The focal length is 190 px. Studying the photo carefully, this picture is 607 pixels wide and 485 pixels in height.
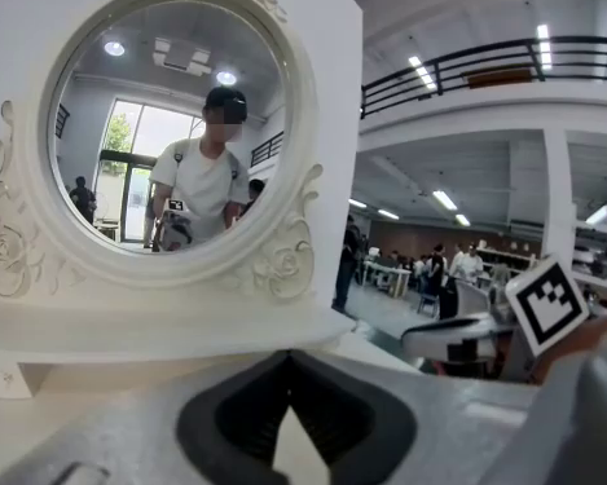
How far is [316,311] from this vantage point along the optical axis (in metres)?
0.466

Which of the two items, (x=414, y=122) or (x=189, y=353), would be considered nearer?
(x=189, y=353)

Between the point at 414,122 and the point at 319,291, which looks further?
the point at 414,122

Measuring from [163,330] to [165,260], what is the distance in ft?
0.371

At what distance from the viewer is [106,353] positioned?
0.490 ft

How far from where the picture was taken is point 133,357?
0.166m

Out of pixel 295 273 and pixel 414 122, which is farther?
pixel 414 122

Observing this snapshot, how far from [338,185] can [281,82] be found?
29.4 cm

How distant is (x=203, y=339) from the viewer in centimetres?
24.8

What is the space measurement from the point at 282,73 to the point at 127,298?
550 millimetres

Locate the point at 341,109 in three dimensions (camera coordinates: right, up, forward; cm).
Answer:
(11.2, 37.6, 50.0)

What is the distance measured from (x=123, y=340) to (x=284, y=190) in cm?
36.7

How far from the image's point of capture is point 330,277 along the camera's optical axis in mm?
578

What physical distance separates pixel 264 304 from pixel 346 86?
647 millimetres

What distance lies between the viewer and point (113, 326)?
0.651 feet

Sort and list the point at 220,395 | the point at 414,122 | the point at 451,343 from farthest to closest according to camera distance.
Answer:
the point at 414,122 > the point at 451,343 > the point at 220,395

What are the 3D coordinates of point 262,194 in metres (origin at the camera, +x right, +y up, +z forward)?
(-0.078, 0.092, 0.363)

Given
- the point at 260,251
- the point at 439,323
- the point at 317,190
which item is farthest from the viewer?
the point at 317,190

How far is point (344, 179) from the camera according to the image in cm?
54.9

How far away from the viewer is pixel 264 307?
40.3 centimetres

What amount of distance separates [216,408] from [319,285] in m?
0.510

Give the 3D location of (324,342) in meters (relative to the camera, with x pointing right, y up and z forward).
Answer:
(0.041, -0.184, 0.338)

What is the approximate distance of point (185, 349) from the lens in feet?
0.696
